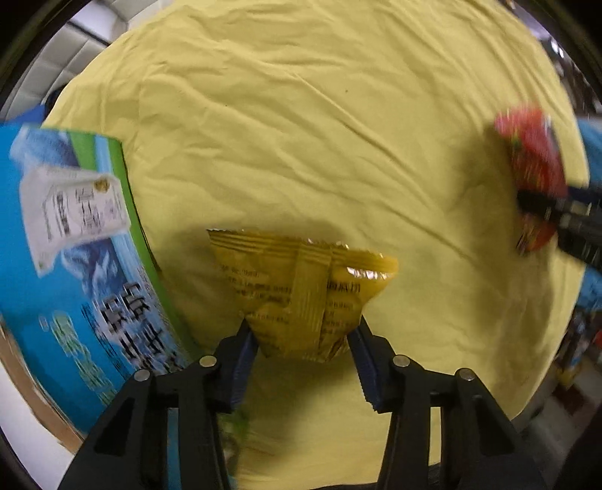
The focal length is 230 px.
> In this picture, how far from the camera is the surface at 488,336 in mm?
around 100 millimetres
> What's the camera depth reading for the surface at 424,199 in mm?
around 83 millimetres
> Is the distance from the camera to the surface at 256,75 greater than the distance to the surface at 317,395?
no
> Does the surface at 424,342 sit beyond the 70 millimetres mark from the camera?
yes
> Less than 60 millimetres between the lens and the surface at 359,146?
no
